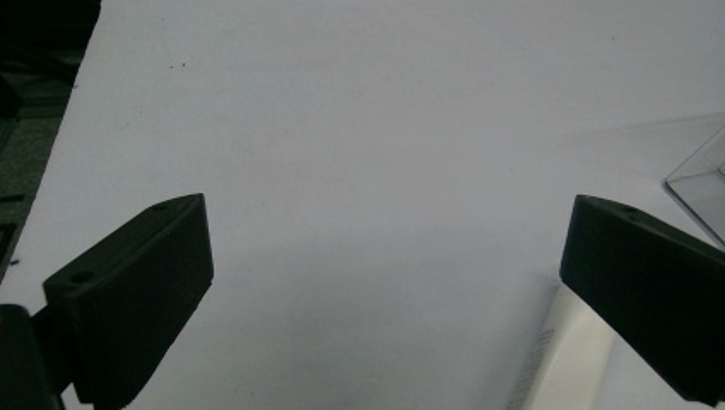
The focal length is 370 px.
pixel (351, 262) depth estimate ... 175 mm
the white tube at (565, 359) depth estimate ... 135 mm
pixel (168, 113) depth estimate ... 222 mm
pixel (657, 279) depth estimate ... 73 mm
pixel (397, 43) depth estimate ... 285 mm
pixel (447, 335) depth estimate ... 158 mm
